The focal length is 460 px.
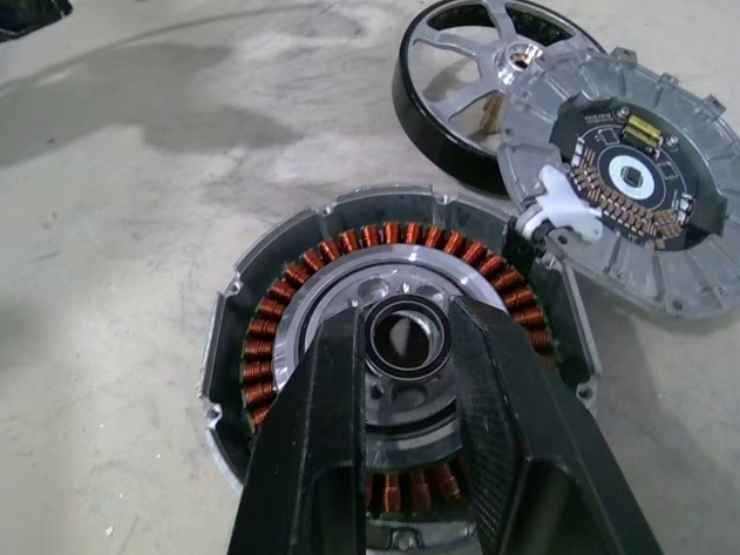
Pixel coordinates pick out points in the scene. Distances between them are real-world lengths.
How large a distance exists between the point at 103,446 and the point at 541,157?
15.1 centimetres

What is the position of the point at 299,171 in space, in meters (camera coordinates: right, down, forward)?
(-0.027, -0.041, 0.180)

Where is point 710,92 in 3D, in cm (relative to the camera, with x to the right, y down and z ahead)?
(13.4, -7.3, 18.3)

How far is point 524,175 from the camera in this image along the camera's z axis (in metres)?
0.130

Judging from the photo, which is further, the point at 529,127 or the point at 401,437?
the point at 529,127

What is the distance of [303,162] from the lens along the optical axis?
0.597 feet

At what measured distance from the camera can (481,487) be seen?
7.3cm

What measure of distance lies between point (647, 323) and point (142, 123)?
0.704 ft

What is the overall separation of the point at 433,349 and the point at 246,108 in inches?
5.80

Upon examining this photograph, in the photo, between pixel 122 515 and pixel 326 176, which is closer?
pixel 122 515

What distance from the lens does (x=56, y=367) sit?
5.76 inches

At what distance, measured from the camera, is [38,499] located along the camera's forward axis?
125 millimetres

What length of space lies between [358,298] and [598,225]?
6.7cm

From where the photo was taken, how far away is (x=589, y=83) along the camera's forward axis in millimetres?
152

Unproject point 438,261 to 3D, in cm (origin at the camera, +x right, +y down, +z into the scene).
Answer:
(1.9, -0.4, 12.9)

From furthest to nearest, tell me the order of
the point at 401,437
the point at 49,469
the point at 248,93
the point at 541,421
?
the point at 248,93, the point at 49,469, the point at 401,437, the point at 541,421

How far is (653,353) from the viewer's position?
5.06 inches

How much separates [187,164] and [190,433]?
0.111m

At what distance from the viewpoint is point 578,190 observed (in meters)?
0.136

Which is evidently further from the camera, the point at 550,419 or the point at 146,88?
the point at 146,88

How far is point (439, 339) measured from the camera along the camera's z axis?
114mm

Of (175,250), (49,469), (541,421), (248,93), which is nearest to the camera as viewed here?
(541,421)

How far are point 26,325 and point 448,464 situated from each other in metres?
0.147
